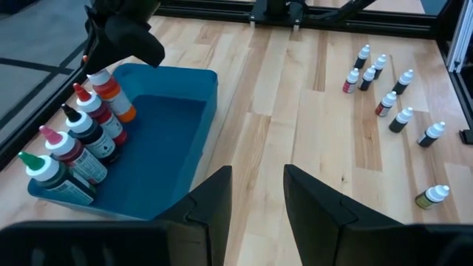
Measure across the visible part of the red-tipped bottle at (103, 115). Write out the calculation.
True size ≈ 11.4 cm
Edge pixels: (73, 85), (126, 139)
Size in pixels = √((126 − 73)² + (139 − 85)²) = 76 px
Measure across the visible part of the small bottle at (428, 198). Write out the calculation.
True size ≈ 4.3 cm
Edge pixels: (417, 204), (448, 188)
Size in pixels = √((448 − 417)² + (204 − 188)²) = 35 px
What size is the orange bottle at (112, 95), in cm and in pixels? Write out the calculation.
True size ≈ 9.2 cm
Edge pixels: (95, 73), (132, 119)
Size in pixels = √((132 − 95)² + (119 − 73)²) = 59 px
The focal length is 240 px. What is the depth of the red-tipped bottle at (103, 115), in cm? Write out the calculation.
Depth = focal length × true size / size in pixels = 240 × 11.4 / 76 = 36.0 cm
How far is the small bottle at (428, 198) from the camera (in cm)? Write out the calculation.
Depth = focal length × true size / size in pixels = 240 × 4.3 / 35 = 29.5 cm
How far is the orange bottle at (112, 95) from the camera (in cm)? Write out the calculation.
Depth = focal length × true size / size in pixels = 240 × 9.2 / 59 = 37.4 cm
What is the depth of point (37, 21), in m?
2.539
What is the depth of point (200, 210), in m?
0.065
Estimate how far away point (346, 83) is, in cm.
43.8
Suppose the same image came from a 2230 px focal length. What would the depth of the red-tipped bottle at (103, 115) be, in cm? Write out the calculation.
Depth = focal length × true size / size in pixels = 2230 × 11.4 / 76 = 334.5 cm
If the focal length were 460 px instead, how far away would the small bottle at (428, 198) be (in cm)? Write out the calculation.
Depth = focal length × true size / size in pixels = 460 × 4.3 / 35 = 56.5 cm
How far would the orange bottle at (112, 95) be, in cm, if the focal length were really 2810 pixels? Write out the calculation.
Depth = focal length × true size / size in pixels = 2810 × 9.2 / 59 = 438.2 cm
